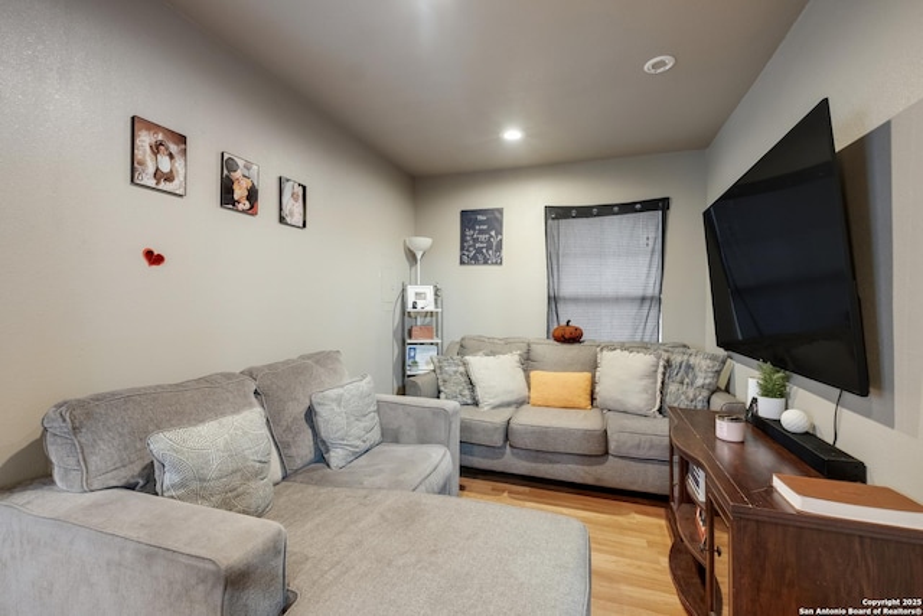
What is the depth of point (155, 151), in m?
1.611
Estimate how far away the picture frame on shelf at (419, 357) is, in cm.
345.5
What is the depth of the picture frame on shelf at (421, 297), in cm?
352.7
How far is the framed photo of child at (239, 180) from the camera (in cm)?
199.1
